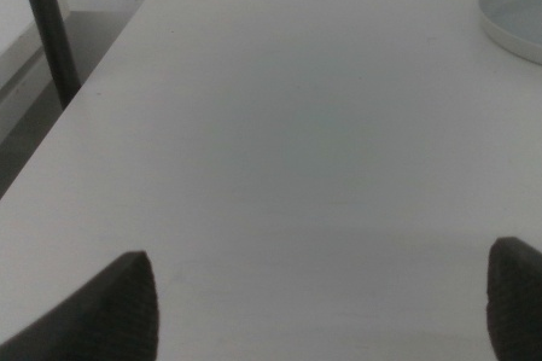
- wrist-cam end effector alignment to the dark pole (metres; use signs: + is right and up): -0.192, +0.014
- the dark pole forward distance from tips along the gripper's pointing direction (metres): 0.303
